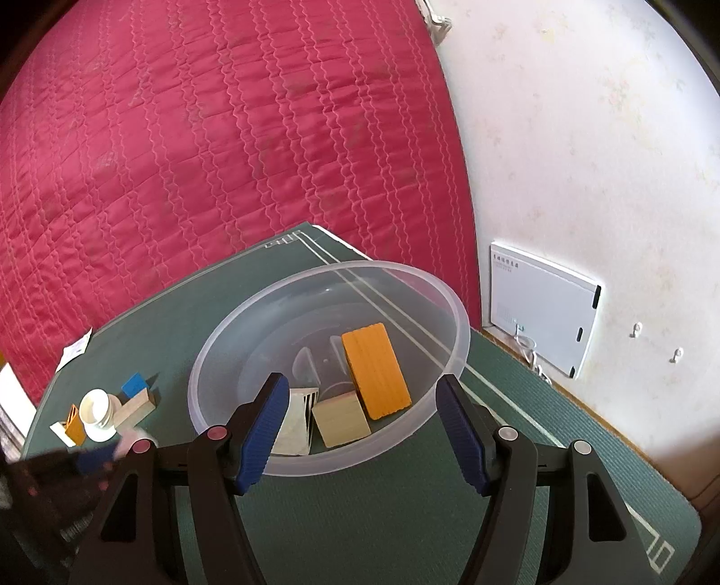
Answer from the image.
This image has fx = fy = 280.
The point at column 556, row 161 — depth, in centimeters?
47.0 centimeters
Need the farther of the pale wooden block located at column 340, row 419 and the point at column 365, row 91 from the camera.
the point at column 365, row 91
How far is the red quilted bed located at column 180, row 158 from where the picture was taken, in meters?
0.444 meters
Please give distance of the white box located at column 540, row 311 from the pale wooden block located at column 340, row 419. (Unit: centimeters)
78.0 centimeters
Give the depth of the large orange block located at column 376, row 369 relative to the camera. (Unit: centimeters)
17.4 centimeters
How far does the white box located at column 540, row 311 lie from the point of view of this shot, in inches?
27.9 inches
